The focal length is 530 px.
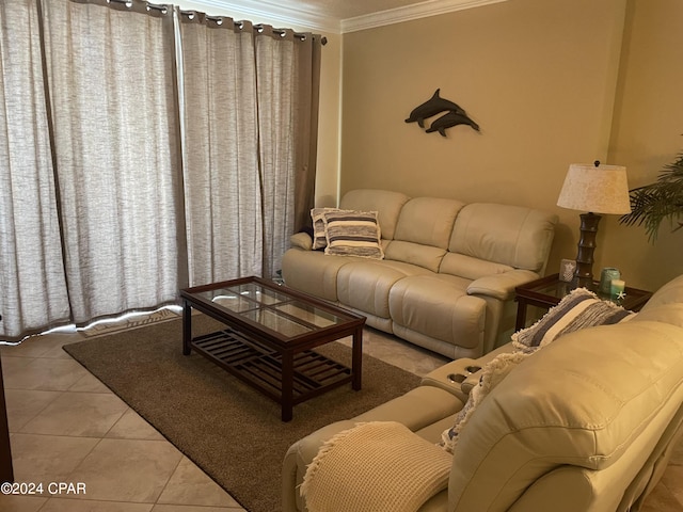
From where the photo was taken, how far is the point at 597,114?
3.41 meters

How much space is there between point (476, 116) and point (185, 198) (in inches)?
93.7

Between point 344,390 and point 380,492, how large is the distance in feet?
5.63

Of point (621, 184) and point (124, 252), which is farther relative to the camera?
point (124, 252)

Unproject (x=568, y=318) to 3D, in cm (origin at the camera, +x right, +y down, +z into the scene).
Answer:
(90, 25, 210)

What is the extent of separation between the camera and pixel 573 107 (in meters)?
3.52

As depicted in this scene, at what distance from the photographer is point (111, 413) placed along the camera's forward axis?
2670 mm

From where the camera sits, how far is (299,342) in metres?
2.60

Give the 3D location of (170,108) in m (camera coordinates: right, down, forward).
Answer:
(-1.29, -1.11, 3.95)

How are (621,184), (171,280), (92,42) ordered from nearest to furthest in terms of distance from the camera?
(621,184)
(92,42)
(171,280)

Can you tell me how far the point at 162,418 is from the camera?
2.62 meters

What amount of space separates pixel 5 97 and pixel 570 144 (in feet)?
11.9

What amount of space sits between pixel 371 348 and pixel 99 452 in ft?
6.00

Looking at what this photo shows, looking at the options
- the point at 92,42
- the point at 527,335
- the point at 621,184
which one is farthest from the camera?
the point at 92,42

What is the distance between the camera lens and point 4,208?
3.29m

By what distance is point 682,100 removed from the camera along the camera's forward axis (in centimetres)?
316

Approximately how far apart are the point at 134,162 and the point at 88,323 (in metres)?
1.22

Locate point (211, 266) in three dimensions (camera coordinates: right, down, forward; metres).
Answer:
(-1.09, 0.09, 4.42)

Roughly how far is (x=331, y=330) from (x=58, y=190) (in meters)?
2.14

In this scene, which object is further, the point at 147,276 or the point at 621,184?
the point at 147,276

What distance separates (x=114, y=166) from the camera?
374cm

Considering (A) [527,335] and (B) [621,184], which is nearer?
(A) [527,335]

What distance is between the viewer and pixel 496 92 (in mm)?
3928
